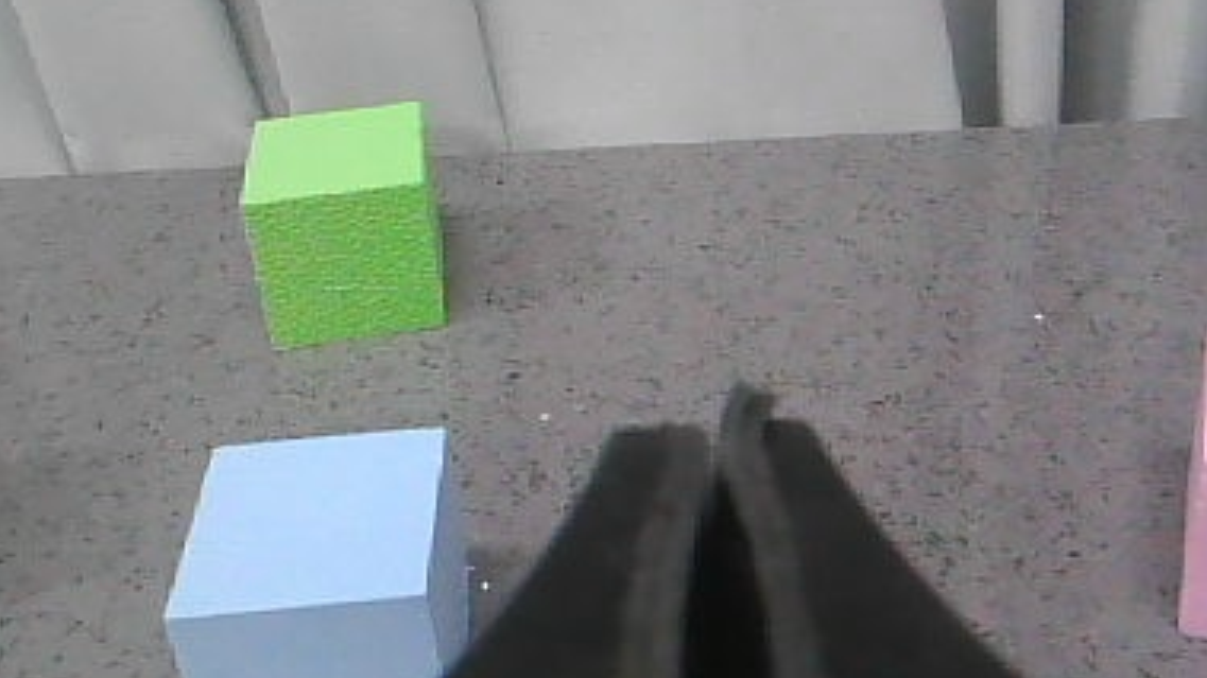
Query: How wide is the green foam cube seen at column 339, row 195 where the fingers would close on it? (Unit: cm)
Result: 6.2 cm
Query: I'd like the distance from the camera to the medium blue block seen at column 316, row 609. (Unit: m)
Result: 0.361 m
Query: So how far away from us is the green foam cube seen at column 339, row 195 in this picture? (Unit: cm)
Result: 52.6 cm
